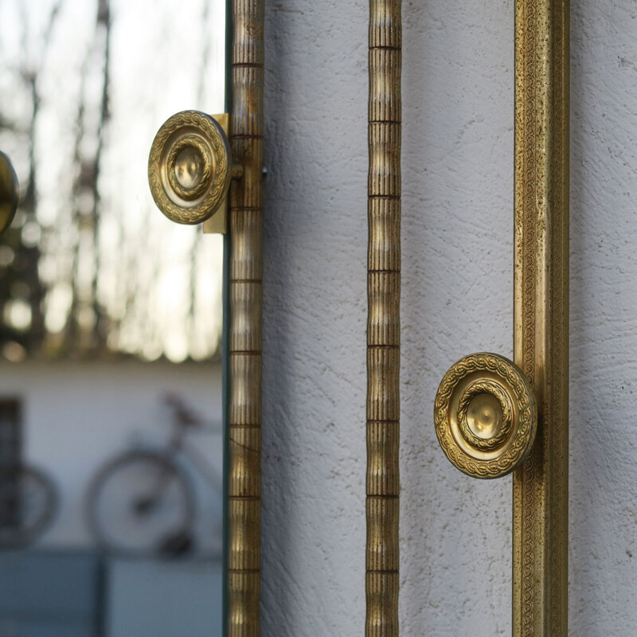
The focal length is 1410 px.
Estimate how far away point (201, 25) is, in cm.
95.2
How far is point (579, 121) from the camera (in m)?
0.85
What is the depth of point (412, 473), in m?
0.90
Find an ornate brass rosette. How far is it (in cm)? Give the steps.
Pixel: (485, 415)
Endpoints: (482, 354), (490, 477)
Apparent span = √((490 - 482)² + (477 - 354)²) = 123 px
True span ≈ 7.0 cm
Depth = focal length · true span / apparent span = 1410 · 7.0 / 123 = 80.2 cm
